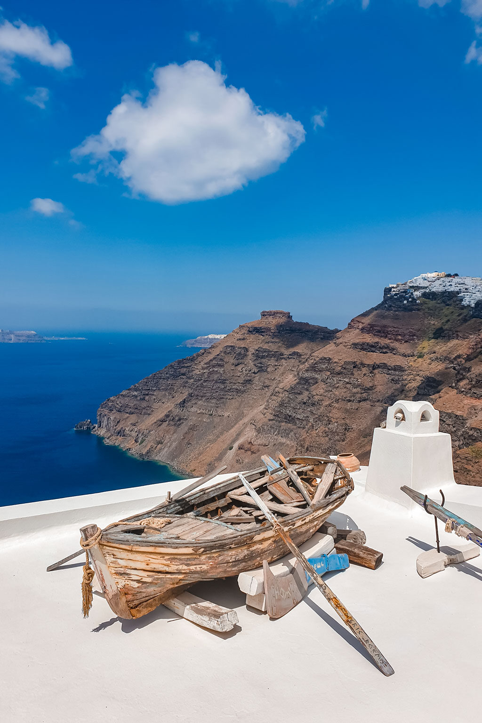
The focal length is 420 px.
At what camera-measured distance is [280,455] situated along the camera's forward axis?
20.5 feet

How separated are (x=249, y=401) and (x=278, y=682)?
5950 centimetres

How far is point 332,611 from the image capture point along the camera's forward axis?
4309 millimetres

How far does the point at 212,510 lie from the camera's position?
17.6 feet

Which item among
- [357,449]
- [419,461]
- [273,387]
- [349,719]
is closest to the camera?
[349,719]

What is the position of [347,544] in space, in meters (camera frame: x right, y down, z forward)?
(1.35, 2.32, 5.34)

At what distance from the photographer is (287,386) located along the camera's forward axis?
56594 mm

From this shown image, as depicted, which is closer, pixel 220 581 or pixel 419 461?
pixel 220 581

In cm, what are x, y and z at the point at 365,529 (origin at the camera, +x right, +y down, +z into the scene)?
(185, 251, 629)

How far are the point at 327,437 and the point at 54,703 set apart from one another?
46.1 meters

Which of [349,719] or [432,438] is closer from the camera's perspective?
[349,719]

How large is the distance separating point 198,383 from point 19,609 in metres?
64.2

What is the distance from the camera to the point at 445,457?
7285 mm

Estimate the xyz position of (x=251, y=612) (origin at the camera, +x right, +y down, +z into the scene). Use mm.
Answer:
(101, 2515, 4230)

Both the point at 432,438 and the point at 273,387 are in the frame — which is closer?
the point at 432,438

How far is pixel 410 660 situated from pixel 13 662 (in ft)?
11.0

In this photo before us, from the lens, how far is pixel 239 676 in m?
3.38

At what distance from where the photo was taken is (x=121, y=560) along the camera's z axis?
373 cm

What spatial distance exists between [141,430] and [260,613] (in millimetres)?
64938

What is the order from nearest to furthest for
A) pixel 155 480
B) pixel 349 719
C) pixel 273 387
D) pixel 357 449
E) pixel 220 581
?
pixel 349 719, pixel 220 581, pixel 357 449, pixel 155 480, pixel 273 387

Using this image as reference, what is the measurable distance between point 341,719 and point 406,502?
4.35m

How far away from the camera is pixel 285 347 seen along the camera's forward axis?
6906cm

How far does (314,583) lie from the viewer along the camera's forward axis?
4.86 metres
